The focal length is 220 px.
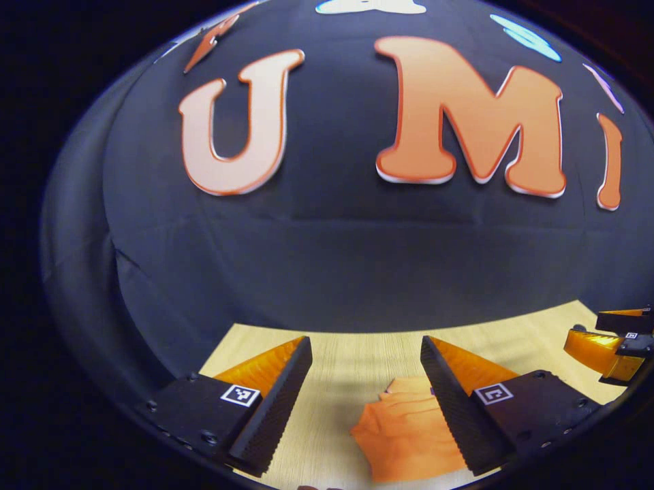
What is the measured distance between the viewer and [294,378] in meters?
0.095

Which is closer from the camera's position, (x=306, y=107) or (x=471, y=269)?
(x=306, y=107)

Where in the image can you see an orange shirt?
(409,431)

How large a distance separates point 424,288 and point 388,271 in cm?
8.1

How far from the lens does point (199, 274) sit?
46.6 cm

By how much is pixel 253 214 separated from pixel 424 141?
0.308m

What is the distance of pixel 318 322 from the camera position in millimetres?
451

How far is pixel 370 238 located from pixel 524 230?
28.6cm

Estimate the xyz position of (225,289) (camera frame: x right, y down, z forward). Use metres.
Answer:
(-0.245, 0.115, 0.468)

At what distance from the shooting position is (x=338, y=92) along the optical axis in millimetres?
250

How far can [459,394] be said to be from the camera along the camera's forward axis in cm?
5.6

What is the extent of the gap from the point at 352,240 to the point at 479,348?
0.368 m

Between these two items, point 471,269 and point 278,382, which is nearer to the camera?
point 278,382

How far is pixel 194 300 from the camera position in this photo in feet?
1.599

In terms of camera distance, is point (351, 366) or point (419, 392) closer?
point (419, 392)

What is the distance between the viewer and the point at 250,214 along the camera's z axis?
1.225ft

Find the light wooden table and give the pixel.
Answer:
[350, 361]

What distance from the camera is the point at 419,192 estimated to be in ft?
0.949

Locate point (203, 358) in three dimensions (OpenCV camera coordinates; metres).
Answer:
(-0.401, 0.380, 0.504)
